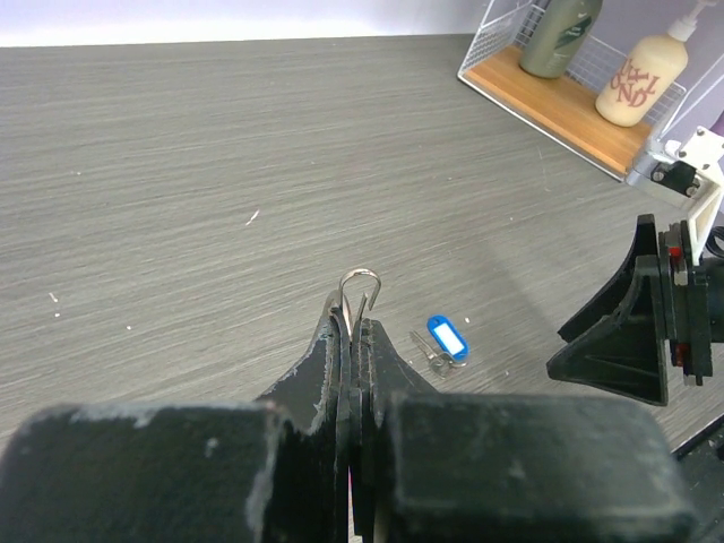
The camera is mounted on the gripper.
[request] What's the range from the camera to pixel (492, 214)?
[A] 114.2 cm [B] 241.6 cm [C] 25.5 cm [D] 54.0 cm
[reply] [D] 54.0 cm
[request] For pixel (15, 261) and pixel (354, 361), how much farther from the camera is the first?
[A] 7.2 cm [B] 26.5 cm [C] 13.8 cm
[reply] [B] 26.5 cm
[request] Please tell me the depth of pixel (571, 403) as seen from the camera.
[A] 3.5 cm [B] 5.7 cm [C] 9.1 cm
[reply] [A] 3.5 cm
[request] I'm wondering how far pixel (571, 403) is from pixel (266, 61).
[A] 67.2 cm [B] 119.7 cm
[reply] [A] 67.2 cm
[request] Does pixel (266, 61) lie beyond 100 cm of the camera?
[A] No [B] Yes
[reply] [A] No
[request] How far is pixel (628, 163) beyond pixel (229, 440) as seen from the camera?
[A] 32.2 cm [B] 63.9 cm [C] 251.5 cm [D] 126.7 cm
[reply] [B] 63.9 cm
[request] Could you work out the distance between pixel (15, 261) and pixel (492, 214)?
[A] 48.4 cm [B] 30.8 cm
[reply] [A] 48.4 cm
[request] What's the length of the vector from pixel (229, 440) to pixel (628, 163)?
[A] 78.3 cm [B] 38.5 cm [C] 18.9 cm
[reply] [A] 78.3 cm
